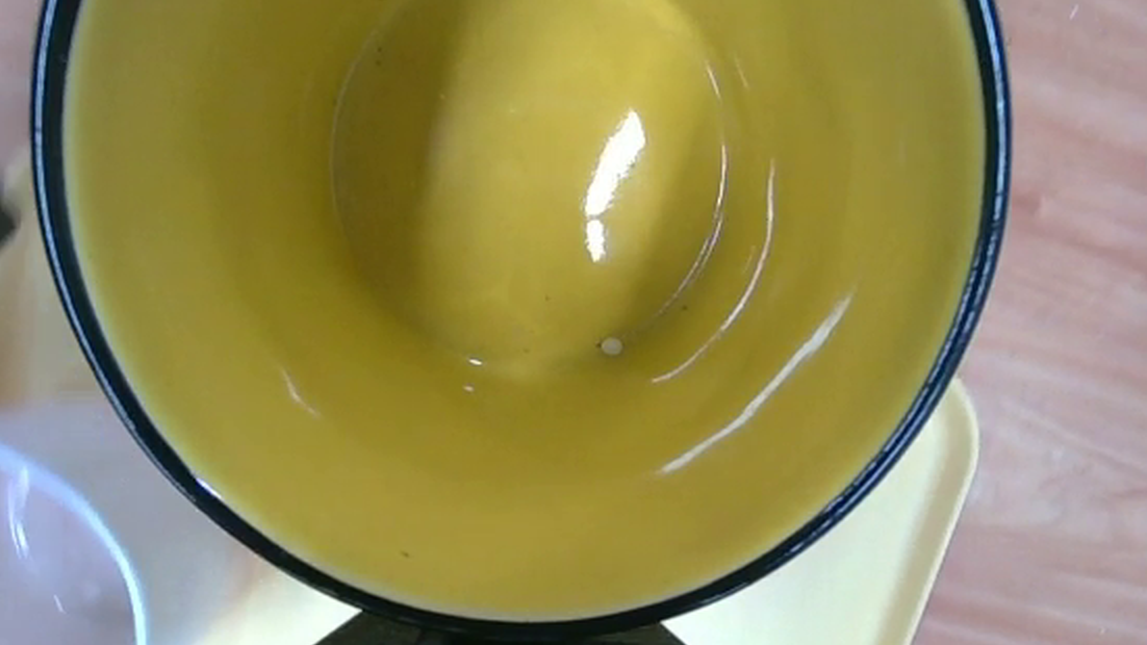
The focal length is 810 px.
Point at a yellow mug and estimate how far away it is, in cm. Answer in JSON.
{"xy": [527, 284], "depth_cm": 15.0}
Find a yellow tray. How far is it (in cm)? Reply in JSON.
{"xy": [837, 616], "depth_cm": 27.6}
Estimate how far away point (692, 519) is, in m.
0.099
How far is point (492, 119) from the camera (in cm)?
14.1
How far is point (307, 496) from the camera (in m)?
0.097
